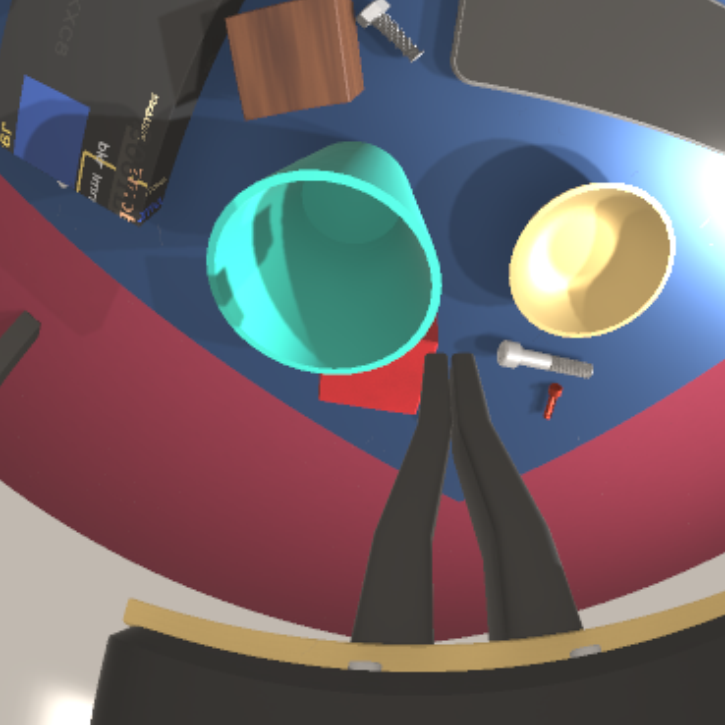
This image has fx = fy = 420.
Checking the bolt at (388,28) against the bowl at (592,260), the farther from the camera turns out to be the bowl.
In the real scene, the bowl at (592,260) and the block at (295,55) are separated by 17.3 cm, point to point.
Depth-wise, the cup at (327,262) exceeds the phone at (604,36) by 8.0 cm.
